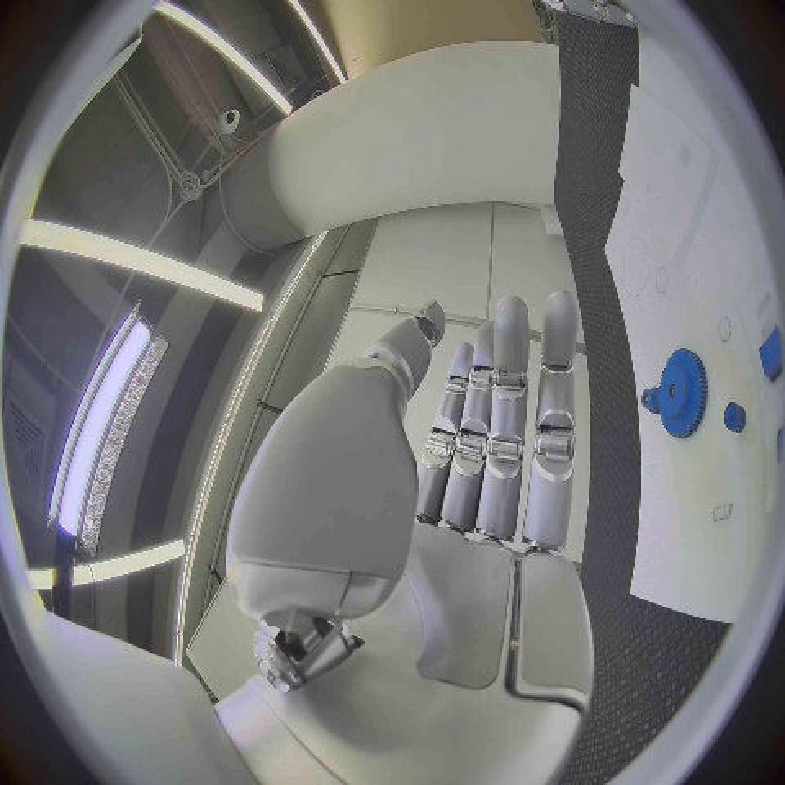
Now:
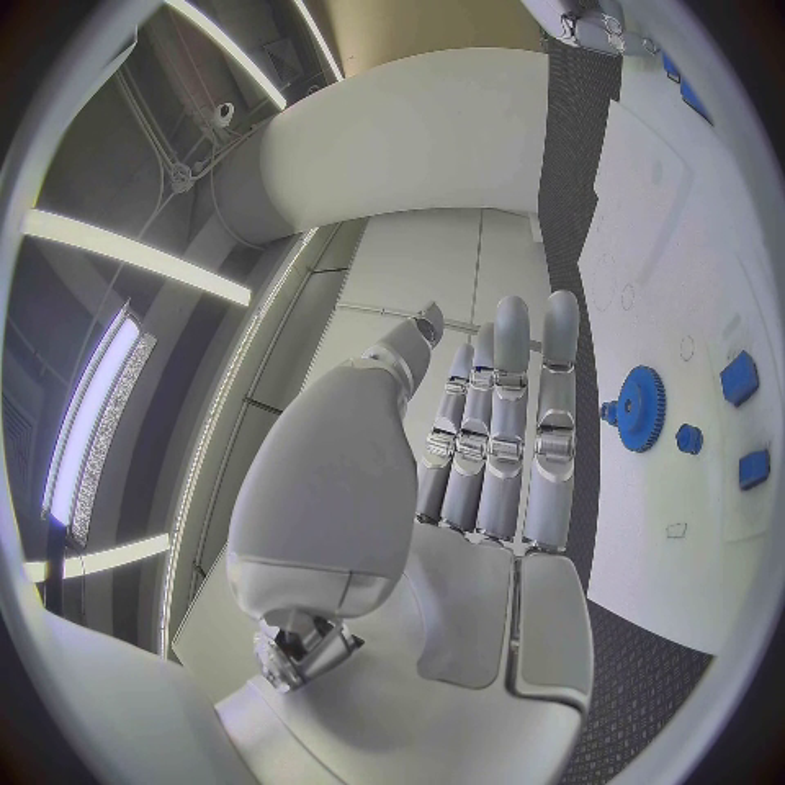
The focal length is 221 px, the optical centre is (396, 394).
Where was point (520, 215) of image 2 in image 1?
[532, 207]
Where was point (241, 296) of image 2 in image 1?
[253, 301]
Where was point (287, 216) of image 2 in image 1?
[296, 221]
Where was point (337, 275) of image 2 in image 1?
[349, 277]
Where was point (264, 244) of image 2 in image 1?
[274, 249]
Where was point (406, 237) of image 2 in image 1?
[417, 236]
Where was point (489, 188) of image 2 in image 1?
[501, 182]
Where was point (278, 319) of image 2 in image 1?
[291, 323]
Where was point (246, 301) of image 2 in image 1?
[258, 306]
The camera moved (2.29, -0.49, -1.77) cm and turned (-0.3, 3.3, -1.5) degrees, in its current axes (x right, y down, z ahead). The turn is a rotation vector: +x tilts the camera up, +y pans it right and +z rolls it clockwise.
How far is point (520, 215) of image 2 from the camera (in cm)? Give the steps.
Same point in image 1: (532, 207)
Lens distortion: too large to triangulate
Depth ≈ 117.2 cm
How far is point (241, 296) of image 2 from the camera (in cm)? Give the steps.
Same point in image 1: (253, 301)
Lens distortion: too large to triangulate
Depth ≈ 115.4 cm
